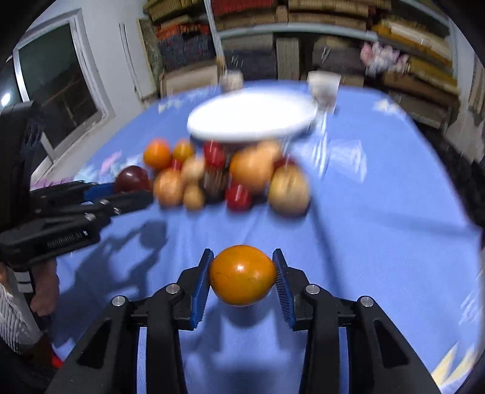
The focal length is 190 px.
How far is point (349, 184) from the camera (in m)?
0.204
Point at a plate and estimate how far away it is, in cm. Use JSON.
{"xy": [252, 113], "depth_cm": 36.9}
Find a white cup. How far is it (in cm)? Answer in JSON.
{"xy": [323, 85], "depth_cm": 29.1}
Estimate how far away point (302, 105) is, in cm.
30.9
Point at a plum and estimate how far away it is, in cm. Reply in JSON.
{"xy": [132, 179], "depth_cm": 17.1}
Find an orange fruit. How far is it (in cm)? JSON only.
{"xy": [242, 275], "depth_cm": 9.6}
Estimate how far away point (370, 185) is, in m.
0.197
